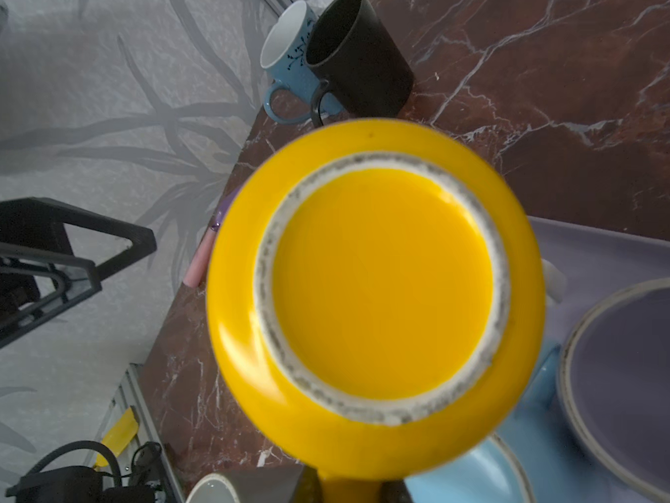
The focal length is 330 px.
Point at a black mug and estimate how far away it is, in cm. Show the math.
Pixel: (359, 66)
Edges: (305, 61), (398, 49)
Size in pixels = sqrt((398 - 305)**2 + (61 - 49)**2) = 94 px
Real size ~ 9.9 cm
Distance = focal length * real size / size in pixels = 330 * 9.9 / 94 = 34.8 cm
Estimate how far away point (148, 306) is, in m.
0.67
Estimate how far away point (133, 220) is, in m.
0.61
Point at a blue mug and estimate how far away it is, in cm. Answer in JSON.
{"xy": [284, 49], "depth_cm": 39.0}
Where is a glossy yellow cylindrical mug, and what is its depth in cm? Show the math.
Pixel: (376, 288)
Edges: (241, 407), (539, 254)
Size in pixels = sqrt((539 - 241)**2 + (407 - 254)**2) = 335 px
Real size ~ 6.8 cm
Distance = focal length * real size / size in pixels = 330 * 6.8 / 335 = 6.7 cm
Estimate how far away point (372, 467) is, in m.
0.06
